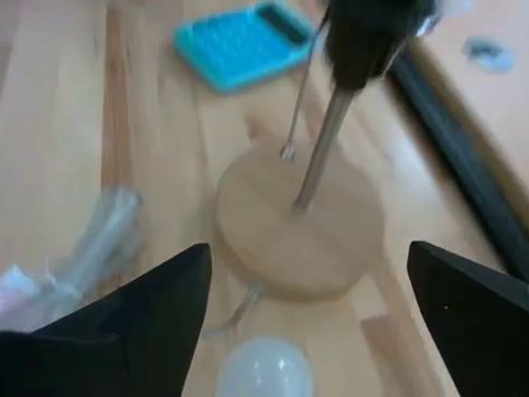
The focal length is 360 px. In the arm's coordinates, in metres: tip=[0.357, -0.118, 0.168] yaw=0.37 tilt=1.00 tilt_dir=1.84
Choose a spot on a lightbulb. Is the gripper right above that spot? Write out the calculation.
Lightbulb: at (263, 371)
Going straight down, the gripper lands at: (262, 366)
Offset right in the image ≈ 0.001 m
Offset up in the image ≈ -0.003 m
Image right, in the arm's axes = (cos(yaw), sin(yaw)) = (cos(0.37), sin(0.37)) = (0.932, 0.362)
Image up, in the arm's axes = (-sin(yaw), cos(yaw)) = (-0.362, 0.932)
Move = offset right · image right + offset up · image up = 0.001 · (0.932, 0.362) + (-0.003) · (-0.362, 0.932) = (0.002, -0.002) m
Goal = tip + move = (0.357, -0.118) + (0.002, -0.002) = (0.359, -0.120) m
Distance to move = √(0.002² + (-0.002)²) = 0.003 m
Lined up (within 0.02 m)? 0.003 < 0.02, so yes
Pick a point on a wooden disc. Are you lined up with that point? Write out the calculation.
Wooden disc: at (299, 234)
Going straight down, the gripper lands at: (262, 366)
Offset right in the image ≈ 0.024 m
Offset up in the image ≈ 0.093 m
Image right, in the arm's axes = (cos(yaw), sin(yaw)) = (cos(0.37), sin(0.37)) = (0.932, 0.362)
Image up, in the arm's axes = (-sin(yaw), cos(yaw)) = (-0.362, 0.932)
Move = offset right · image right + offset up · image up = 0.024 · (0.932, 0.362) + 0.093 · (-0.362, 0.932) = (-0.011, 0.095) m
Goal = tip + move = (0.357, -0.118) + (-0.011, 0.095) = (0.346, -0.023) m
Distance to move = √((-0.011)² + 0.095²) = 0.096 m
Lined up (within 0.02 m)? 0.096 ≥ 0.02, so no
